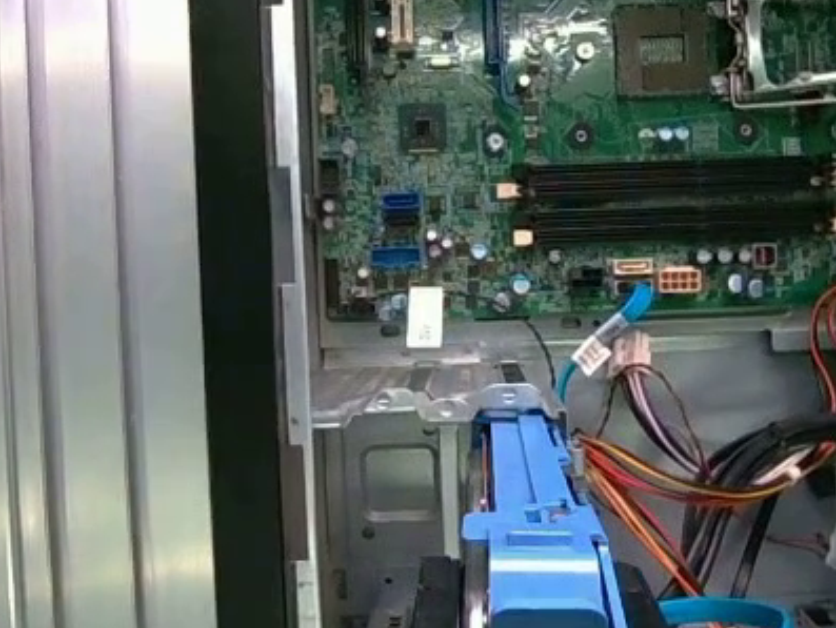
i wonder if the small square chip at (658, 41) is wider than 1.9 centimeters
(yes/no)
yes
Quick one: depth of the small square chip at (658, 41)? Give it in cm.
The camera is 37.9 centimeters from the small square chip at (658, 41).
